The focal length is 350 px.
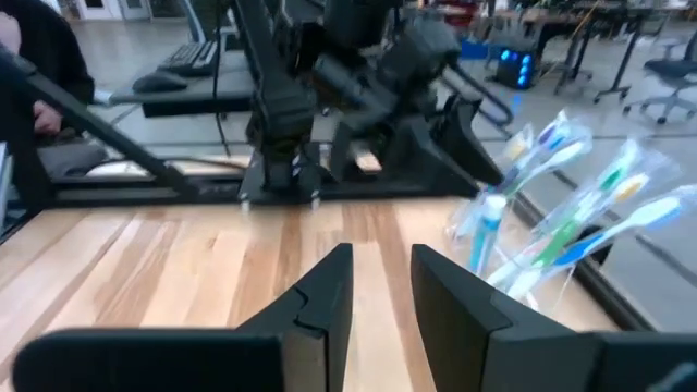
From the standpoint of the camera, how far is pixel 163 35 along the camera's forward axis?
207.82 inches

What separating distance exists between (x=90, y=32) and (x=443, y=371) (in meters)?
7.005

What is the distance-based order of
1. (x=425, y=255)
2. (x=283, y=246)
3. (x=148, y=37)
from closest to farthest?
1. (x=425, y=255)
2. (x=283, y=246)
3. (x=148, y=37)

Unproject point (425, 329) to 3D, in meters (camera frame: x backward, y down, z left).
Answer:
(-0.090, 0.034, -0.019)

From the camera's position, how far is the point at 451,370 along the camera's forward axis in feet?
0.243

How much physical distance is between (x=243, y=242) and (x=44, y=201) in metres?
0.326

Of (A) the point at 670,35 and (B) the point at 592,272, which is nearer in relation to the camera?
(B) the point at 592,272

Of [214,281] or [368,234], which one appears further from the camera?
[368,234]

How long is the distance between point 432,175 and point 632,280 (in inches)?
77.88

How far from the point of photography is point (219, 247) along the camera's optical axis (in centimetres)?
46.5

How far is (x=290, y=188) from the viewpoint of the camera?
550 mm

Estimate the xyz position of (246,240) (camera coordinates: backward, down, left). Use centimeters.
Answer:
(-48.0, 5.8, 13.9)

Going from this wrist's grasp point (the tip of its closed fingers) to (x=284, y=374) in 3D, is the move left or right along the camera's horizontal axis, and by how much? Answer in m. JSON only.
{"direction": "left", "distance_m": 0.017}

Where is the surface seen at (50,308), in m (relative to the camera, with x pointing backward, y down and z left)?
(-0.373, 0.119, 0.319)

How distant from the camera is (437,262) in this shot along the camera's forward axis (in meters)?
0.089

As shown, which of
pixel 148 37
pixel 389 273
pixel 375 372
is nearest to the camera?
pixel 375 372

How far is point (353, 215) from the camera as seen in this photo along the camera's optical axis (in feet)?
1.757

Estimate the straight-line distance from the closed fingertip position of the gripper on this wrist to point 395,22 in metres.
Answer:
0.246

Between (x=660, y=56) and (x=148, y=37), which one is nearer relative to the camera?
(x=660, y=56)

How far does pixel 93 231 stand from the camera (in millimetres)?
490

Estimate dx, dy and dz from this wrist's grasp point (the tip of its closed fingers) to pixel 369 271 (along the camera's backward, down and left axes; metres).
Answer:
(-0.322, 0.072, -0.014)

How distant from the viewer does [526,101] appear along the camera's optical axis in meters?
4.038

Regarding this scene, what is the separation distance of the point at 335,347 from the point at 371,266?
37.6cm

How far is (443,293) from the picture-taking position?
76 millimetres

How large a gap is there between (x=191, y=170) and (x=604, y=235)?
62.3cm

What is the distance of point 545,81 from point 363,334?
213.77 inches

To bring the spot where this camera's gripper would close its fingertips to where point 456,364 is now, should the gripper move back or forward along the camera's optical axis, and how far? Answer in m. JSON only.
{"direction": "back", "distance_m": 0.038}
